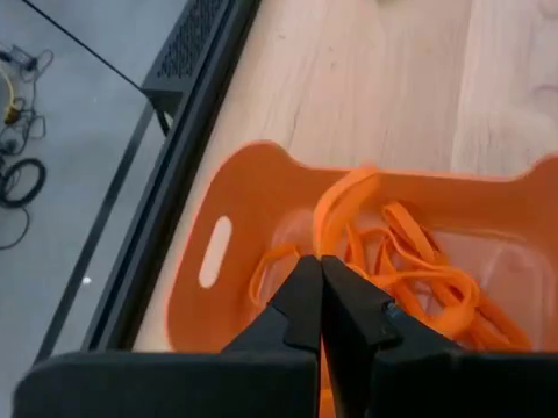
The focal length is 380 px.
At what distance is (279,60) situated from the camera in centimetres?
26.8

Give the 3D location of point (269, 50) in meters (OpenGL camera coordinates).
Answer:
(-0.007, 0.116, -0.277)

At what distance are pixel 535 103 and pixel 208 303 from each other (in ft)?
0.615

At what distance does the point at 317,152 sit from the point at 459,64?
94 mm

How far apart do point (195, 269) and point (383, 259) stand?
0.084 metres

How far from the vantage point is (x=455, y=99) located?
0.667 feet

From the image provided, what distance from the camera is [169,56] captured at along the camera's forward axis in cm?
79.0

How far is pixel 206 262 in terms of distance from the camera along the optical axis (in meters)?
0.182

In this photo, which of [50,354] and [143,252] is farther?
[50,354]

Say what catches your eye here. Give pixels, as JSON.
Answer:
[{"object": "orange band", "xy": [338, 209]}]

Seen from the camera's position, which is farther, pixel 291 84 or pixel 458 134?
pixel 291 84

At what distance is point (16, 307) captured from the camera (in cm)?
150.5

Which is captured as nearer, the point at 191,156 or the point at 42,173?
the point at 191,156

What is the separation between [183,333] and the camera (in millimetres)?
154

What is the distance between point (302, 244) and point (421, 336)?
13.9cm

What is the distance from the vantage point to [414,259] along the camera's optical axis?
0.523 ft

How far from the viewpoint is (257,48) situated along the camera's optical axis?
283 mm

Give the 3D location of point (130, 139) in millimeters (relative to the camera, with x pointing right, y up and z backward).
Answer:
(-629, 294, -1612)
